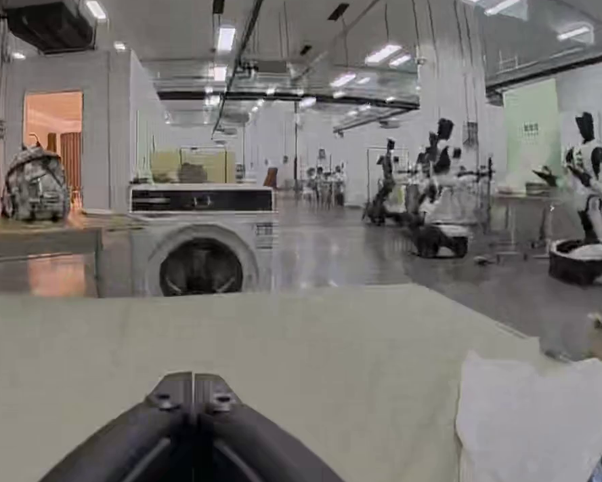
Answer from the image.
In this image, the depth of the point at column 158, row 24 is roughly 6.949 m.
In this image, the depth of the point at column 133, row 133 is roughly 5.958 m.
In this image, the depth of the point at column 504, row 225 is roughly 5.431 m.
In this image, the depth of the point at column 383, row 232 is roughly 6.209 m.
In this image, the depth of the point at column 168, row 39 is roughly 7.235 m.
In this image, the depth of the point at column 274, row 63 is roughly 7.474 m.
